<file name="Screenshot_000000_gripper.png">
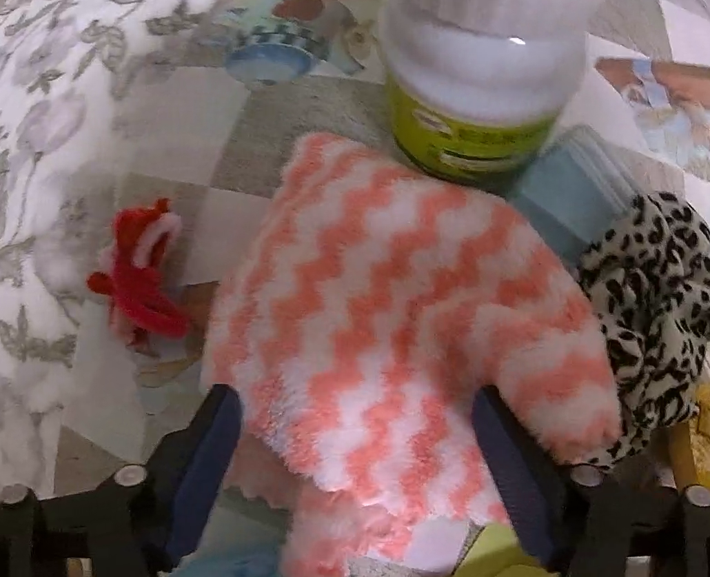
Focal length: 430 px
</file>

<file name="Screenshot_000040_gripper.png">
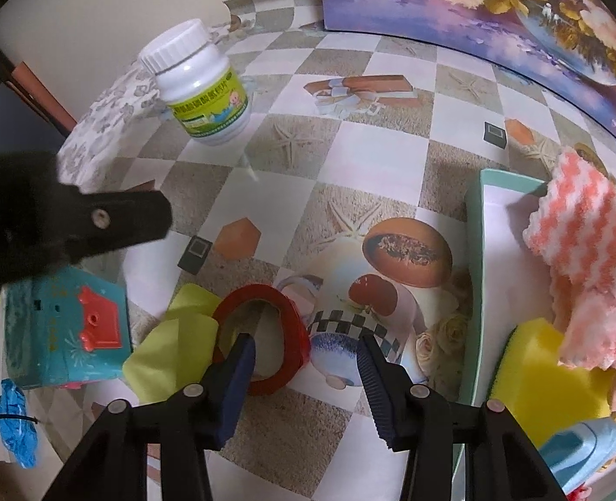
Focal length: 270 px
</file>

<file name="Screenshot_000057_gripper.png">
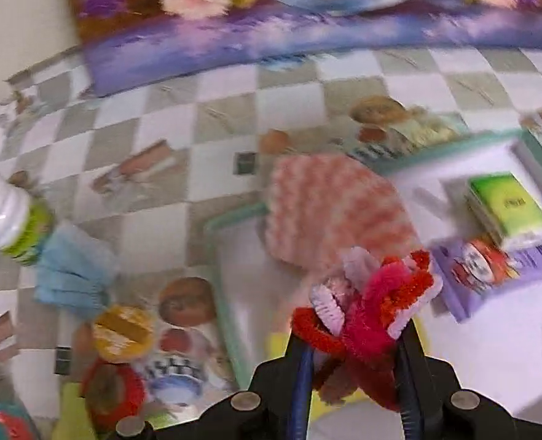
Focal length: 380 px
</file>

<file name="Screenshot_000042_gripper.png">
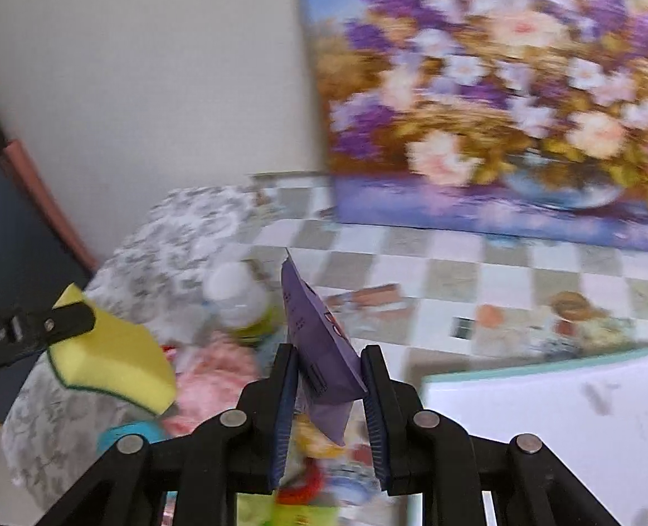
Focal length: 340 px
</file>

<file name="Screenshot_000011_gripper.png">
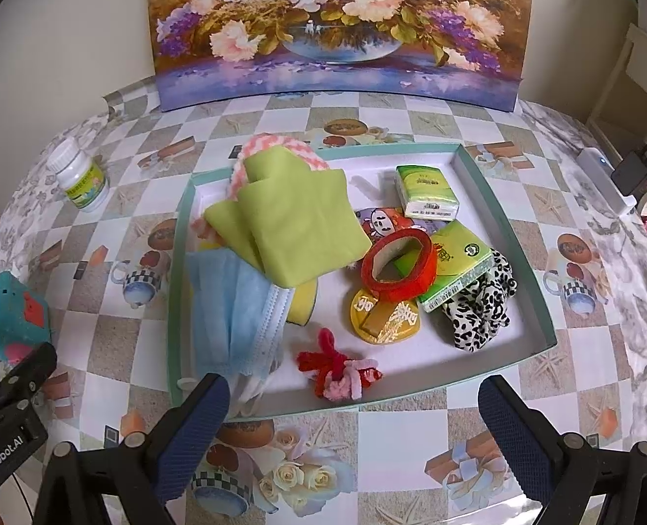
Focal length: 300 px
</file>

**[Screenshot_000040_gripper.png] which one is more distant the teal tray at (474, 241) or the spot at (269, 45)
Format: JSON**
{"answer": "spot at (269, 45)"}

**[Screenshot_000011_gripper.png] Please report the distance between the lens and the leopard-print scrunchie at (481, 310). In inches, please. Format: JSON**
{"answer_in": 7.6}

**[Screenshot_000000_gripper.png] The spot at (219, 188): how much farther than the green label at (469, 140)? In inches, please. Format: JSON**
{"answer_in": 2.2}

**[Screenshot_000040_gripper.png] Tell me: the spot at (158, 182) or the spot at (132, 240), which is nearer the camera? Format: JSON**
{"answer": "spot at (132, 240)"}

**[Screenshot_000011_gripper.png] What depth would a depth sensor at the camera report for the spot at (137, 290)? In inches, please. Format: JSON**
{"answer_in": 10.2}

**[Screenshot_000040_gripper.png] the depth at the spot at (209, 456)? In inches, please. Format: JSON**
{"answer_in": 4.7}

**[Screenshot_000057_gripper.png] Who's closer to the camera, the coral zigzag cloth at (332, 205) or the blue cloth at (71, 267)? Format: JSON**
{"answer": "coral zigzag cloth"}

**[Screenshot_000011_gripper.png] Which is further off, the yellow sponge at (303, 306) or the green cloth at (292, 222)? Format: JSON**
{"answer": "yellow sponge"}

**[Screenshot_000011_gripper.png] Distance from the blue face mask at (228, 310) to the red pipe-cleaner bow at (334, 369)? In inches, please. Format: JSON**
{"answer_in": 3.1}

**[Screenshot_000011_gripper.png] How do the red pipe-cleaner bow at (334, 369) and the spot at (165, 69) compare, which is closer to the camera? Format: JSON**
{"answer": "red pipe-cleaner bow at (334, 369)"}

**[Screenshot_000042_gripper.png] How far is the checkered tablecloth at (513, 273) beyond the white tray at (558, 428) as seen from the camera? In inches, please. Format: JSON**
{"answer_in": 5.2}

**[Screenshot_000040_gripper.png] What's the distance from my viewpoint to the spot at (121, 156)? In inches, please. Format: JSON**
{"answer_in": 9.4}

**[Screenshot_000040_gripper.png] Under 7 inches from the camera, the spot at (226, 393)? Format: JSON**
{"answer": true}

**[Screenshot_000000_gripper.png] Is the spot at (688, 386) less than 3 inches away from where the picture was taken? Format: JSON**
{"answer": false}

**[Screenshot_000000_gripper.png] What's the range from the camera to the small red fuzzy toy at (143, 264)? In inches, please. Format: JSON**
{"answer_in": 5.5}

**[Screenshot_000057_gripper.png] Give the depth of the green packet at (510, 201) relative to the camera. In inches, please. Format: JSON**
{"answer_in": 9.5}

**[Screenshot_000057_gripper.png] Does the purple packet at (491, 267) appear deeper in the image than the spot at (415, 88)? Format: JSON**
{"answer": false}

